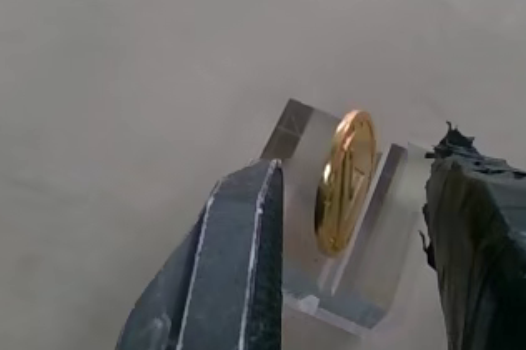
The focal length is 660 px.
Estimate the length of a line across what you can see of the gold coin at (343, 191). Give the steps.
Real size: about 2.9 cm
Endpoints: (326, 254), (365, 112)
Size in the image = sqrt((365 - 326)^2 + (254 - 112)^2) = 147 px
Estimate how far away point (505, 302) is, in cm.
6.8
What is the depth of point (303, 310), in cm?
11.3
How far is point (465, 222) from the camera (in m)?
0.081
